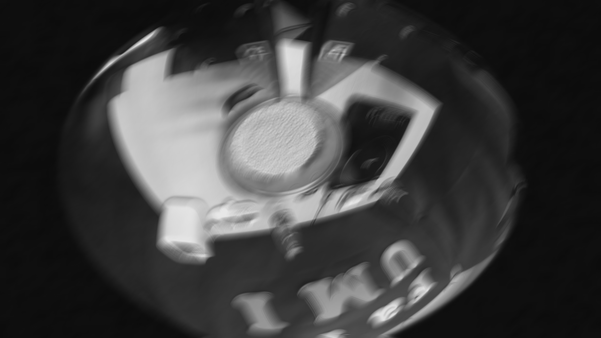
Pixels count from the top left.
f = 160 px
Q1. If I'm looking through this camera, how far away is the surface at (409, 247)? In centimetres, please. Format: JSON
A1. {"result_cm": 71.4}

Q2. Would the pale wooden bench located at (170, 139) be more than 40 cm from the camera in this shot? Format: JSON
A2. {"result": false}

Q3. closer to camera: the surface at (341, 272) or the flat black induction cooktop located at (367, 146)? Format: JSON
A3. {"result": "flat black induction cooktop located at (367, 146)"}

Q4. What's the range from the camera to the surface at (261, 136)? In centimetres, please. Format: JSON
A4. {"result_cm": 30.1}

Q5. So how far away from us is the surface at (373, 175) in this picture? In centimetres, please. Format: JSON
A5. {"result_cm": 52.9}

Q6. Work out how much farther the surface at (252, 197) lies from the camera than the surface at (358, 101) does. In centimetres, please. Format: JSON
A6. {"result_cm": 5.5}

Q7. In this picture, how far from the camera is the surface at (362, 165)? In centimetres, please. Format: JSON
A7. {"result_cm": 45.5}

